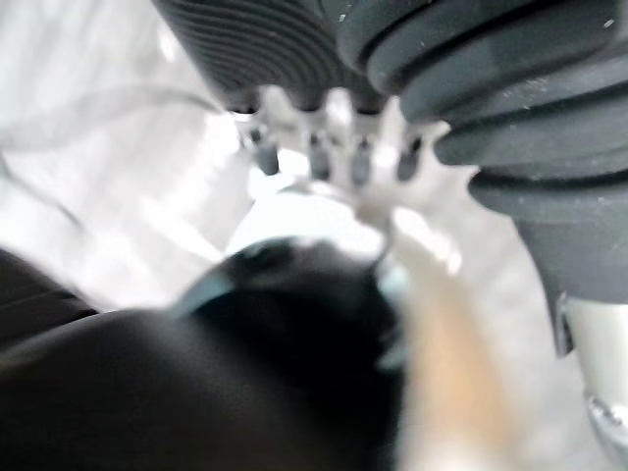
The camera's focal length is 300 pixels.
The surface at (280, 413) or the surface at (77, 351), farther from camera?
Answer: The surface at (280, 413)
Compute the depth of the surface at (514, 106) in camera coordinates.
Answer: ~50 mm
What depth would a depth sensor at the camera report for the surface at (316, 68)?
Answer: ~82 mm
does the camera sit more than 30 mm from the surface at (133, 404)
Answer: Yes
Tell me the distance from the viewpoint to the surface at (572, 295).
Answer: ~68 mm
So how far away from us is the surface at (461, 163) in this picture?
Answer: ~67 mm
